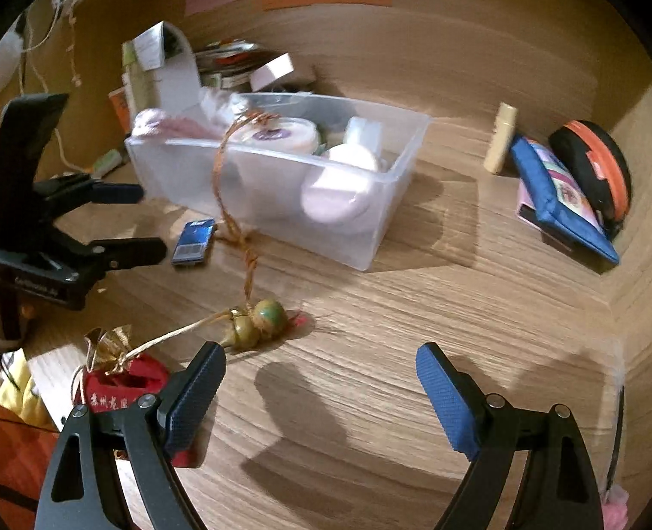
Q: Depth estimate for the spot at pixel (473, 308), please. Measure in centimetres.
A: 15.4
Q: Need the closer of the spot at pixel (536, 278) and the spot at pixel (153, 189) to the camera.
A: spot at pixel (536, 278)
Q: In terms of distance to the camera, which is greater: the spot at pixel (402, 318) or the spot at pixel (365, 386)?
A: spot at pixel (402, 318)
Q: Distance of the spot at pixel (313, 391) from the lens in centimetres?
A: 12.0
Q: What's the 3D distance the spot at pixel (402, 318) to the spot at pixel (473, 308) in centimetres?
A: 5.2
Q: Please report the distance between the lens and the spot at pixel (222, 313). Measure in centimetres.
A: 14.7
